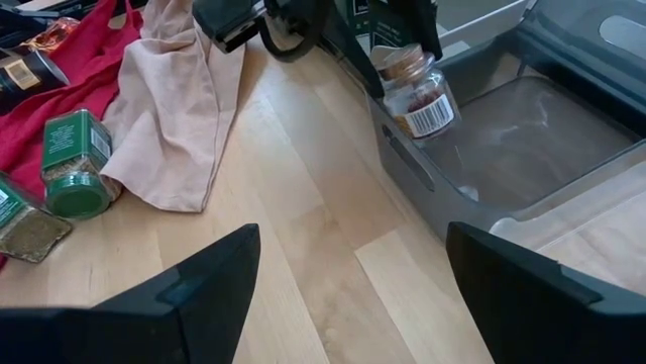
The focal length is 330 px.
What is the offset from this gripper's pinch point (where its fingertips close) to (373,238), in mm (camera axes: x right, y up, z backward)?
(28, -24, -138)

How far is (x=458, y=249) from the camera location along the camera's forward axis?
0.324ft

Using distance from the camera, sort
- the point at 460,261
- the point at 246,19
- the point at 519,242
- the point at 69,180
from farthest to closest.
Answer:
the point at 69,180 → the point at 519,242 → the point at 246,19 → the point at 460,261

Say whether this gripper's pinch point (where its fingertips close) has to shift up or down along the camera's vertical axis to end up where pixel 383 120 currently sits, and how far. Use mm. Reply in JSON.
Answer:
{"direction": "up", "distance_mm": 59}

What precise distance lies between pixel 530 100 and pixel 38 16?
26.12 inches

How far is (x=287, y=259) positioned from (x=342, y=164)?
95 millimetres

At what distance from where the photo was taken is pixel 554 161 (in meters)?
0.257

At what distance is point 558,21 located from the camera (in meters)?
0.268

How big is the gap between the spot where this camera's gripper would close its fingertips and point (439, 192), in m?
0.098

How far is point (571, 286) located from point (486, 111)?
26.6 cm

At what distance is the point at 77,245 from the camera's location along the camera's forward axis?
0.943ft

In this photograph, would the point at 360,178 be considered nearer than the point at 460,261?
No

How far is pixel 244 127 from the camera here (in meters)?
0.335

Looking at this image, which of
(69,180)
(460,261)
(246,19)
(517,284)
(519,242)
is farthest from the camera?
(69,180)

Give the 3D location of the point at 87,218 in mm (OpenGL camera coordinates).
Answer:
(-218, -35, -301)

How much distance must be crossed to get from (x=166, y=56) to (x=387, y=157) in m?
0.289

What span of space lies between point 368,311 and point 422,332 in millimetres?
35

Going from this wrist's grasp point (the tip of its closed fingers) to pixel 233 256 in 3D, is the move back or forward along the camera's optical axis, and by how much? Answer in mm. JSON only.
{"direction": "back", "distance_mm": 27}

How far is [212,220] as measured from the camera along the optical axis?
279mm

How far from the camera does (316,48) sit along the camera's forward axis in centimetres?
39.1

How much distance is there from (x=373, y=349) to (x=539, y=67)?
0.946ft

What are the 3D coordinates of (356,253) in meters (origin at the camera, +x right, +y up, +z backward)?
(0.025, -0.053, -0.243)

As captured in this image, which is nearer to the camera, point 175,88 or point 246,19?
point 246,19

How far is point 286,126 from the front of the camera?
32.7 centimetres

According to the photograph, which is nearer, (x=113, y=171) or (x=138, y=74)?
(x=113, y=171)

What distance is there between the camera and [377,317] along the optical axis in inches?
8.50

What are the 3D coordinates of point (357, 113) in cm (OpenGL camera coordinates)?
(3.4, 6.6, -32.1)
